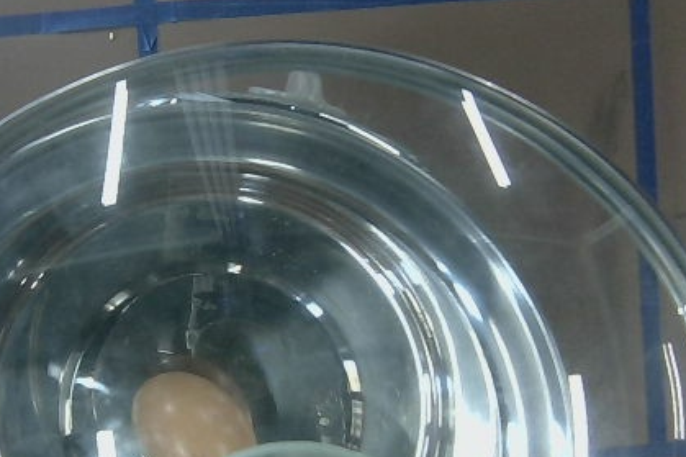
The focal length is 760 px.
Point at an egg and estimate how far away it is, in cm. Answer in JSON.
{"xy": [190, 423], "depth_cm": 28.9}
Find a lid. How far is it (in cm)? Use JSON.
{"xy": [167, 205], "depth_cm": 24.9}
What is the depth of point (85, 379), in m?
0.282
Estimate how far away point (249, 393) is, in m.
0.296
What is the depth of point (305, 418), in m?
0.298
